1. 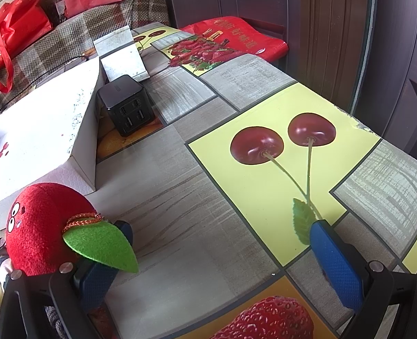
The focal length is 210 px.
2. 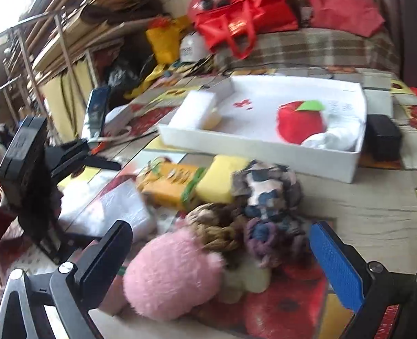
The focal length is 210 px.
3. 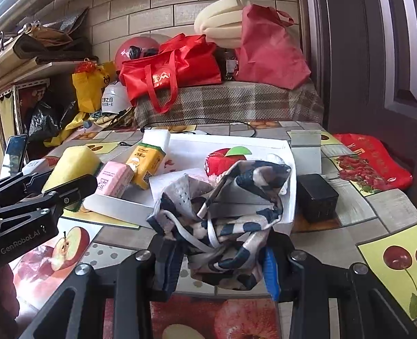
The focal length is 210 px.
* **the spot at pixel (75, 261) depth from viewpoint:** 7.9 in
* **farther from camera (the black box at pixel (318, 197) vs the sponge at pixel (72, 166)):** the black box
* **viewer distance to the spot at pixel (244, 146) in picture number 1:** 6.2 in
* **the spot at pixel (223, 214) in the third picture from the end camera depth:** 5.1 in
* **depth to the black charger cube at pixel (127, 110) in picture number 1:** 7.2 in
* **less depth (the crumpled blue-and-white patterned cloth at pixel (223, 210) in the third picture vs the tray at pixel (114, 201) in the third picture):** the crumpled blue-and-white patterned cloth
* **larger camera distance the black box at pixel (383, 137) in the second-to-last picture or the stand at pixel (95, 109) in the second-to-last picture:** the stand
